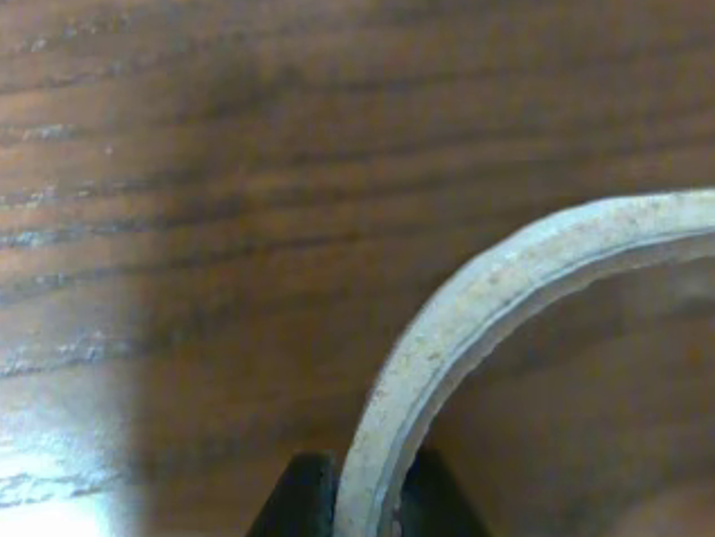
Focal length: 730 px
camera range to the surface at x=217, y=307 ... 10.5 cm
the surface at x=91, y=425 → the surface at x=348, y=86 length ... 6.0 cm
measured depth of the surface at x=91, y=425 ... 10.4 cm
